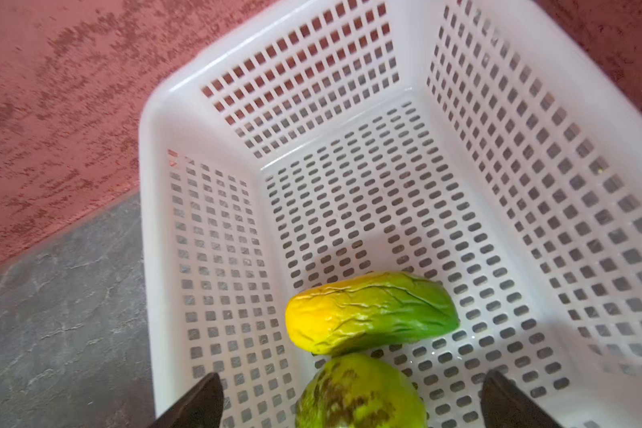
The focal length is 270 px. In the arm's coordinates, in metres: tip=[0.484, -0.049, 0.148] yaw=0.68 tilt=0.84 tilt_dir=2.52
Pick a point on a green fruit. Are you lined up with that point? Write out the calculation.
Green fruit: at (364, 416)
Going straight down, the gripper lands at: (383, 370)
Error right in the image ≈ -0.008 m
Error up in the image ≈ -0.018 m
Image right, in the arm's axes = (cos(yaw), sin(yaw)) = (cos(0.68), sin(0.68)) = (0.778, 0.629)
Image up, in the arm's axes = (-sin(yaw), cos(yaw)) = (-0.629, 0.778)
Move = error right * image right + error up * image up = -0.008 * (0.778, 0.629) + (-0.018) * (-0.629, 0.778) = (0.005, -0.019) m
New position = tip + move = (0.484, -0.049) + (0.005, -0.019) = (0.489, -0.068) m
Distance to move = sqrt(0.005^2 + (-0.019)^2) = 0.01965 m
Lined up (within 0.02 m)? 0.01965 < 0.02, so yes
